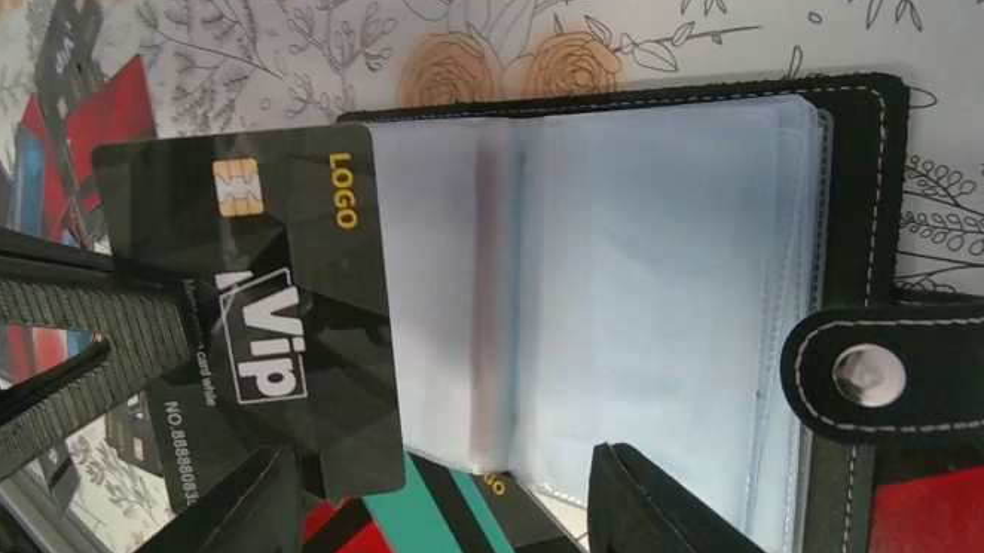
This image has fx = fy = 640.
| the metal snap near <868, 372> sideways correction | 65 millimetres right |
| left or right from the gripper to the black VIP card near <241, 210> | Left |
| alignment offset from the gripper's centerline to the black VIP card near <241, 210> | 42 millimetres left, then 25 millimetres up |
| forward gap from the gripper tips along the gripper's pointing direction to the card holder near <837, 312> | 18 millimetres |
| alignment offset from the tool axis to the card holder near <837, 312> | 61 millimetres right, then 19 millimetres up |
